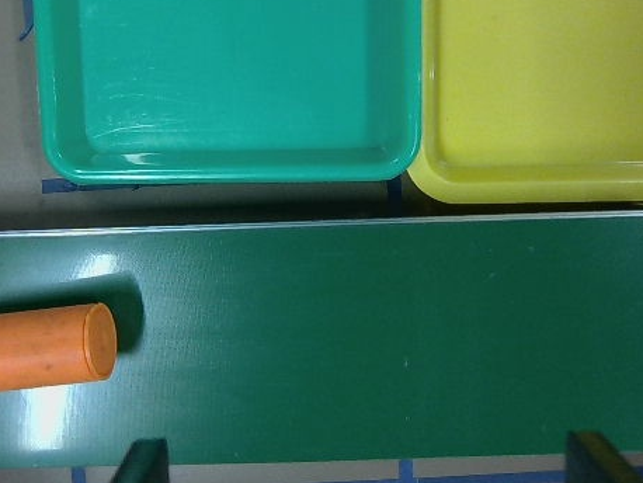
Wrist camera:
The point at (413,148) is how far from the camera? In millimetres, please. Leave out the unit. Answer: 424
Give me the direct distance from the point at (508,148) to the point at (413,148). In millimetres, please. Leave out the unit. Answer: 77
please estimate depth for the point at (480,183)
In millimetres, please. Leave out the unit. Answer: 432
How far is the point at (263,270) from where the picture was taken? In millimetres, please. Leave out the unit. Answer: 400
